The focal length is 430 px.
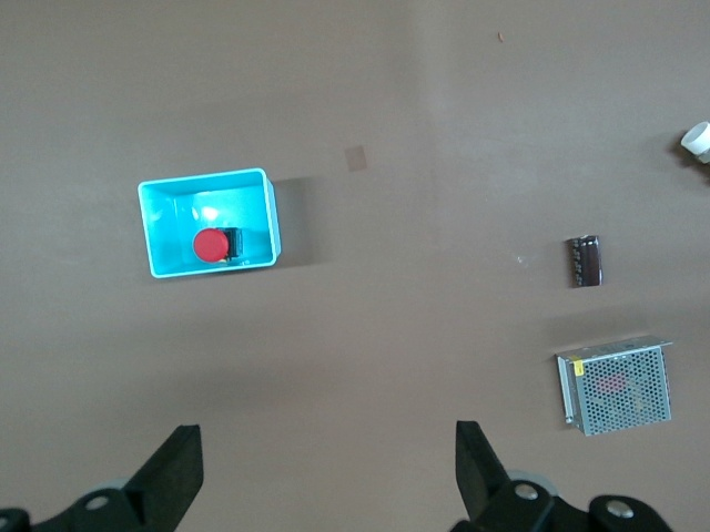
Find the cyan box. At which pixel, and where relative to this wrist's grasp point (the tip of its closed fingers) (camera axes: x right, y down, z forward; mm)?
(179, 212), offset (-217, -137, 378)

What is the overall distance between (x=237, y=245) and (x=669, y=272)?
550 millimetres

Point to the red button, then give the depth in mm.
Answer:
(209, 245), 475 mm

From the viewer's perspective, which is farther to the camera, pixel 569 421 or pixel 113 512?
pixel 569 421

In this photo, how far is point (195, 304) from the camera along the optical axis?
557 mm

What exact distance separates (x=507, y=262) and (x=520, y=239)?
33 millimetres

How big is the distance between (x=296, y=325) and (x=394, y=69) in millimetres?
344

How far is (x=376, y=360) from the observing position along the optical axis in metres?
0.563

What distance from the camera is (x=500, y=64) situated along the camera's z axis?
1.726ft

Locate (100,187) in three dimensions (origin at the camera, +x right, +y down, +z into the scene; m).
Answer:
(-0.329, -0.106, 0.544)

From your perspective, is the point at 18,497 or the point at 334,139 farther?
the point at 18,497

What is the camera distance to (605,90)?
1.732ft

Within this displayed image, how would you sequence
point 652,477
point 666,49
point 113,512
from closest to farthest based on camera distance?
point 113,512
point 666,49
point 652,477

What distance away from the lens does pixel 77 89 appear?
1.748 feet

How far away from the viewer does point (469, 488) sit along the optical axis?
0.131 meters

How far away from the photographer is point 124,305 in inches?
21.96

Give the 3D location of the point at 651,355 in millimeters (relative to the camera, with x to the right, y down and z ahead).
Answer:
(360, 104, 522)

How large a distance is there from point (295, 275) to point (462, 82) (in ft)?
1.043

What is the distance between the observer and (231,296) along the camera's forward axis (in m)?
0.556
